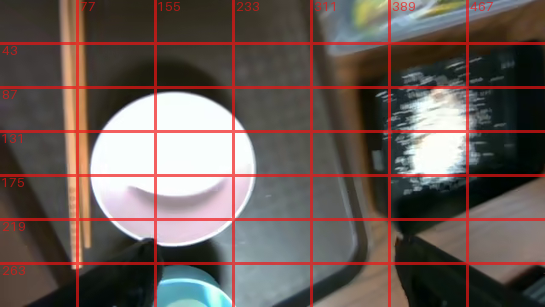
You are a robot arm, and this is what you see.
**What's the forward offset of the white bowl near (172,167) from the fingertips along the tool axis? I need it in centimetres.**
Approx. 15.1 centimeters

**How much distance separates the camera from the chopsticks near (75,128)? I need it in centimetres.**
Approx. 22.5 centimeters

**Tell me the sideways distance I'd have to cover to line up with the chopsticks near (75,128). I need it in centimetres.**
Left by 16.3 centimeters

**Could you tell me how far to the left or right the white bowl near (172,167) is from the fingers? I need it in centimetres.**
Left by 9.3 centimeters

